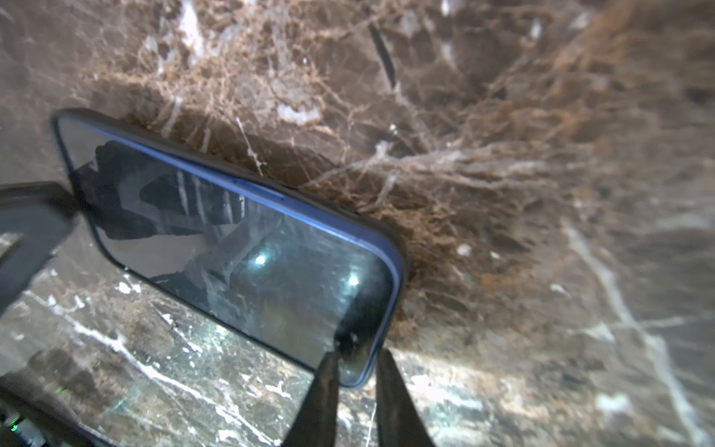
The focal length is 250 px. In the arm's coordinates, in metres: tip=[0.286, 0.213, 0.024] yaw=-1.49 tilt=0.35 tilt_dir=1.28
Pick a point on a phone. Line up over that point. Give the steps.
Phone: at (291, 269)
Where the gripper would land: (356, 360)
Error right in the image ≈ -0.023 m
Error up in the image ≈ 0.034 m
Image right, in the arm's axes = (cos(yaw), sin(yaw)) = (cos(-1.49), sin(-1.49)) = (0.081, -0.997)
Image up, in the arm's axes = (-sin(yaw), cos(yaw)) = (0.997, 0.081)
Move = error right * image right + error up * image up = -0.023 * (0.081, -0.997) + 0.034 * (0.997, 0.081) = (0.032, 0.026) m
Target = tip + move = (0.286, 0.213) + (0.032, 0.026) = (0.318, 0.239) m
Distance to move = sqrt(0.032^2 + 0.026^2) = 0.041 m
Lined up to begin with (within 0.02 m)? 0.041 >= 0.02, so no
